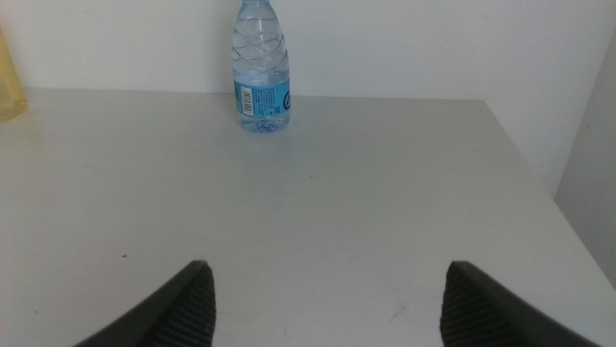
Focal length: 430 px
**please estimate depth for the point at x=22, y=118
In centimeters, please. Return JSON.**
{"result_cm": 58.3}

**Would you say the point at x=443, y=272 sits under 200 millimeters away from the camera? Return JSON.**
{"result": false}

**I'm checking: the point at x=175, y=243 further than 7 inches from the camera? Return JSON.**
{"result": true}

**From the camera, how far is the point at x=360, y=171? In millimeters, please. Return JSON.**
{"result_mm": 465}

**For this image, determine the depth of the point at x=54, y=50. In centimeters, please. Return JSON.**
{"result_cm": 62.5}

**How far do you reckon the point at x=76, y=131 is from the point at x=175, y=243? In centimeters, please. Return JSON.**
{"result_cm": 28.1}

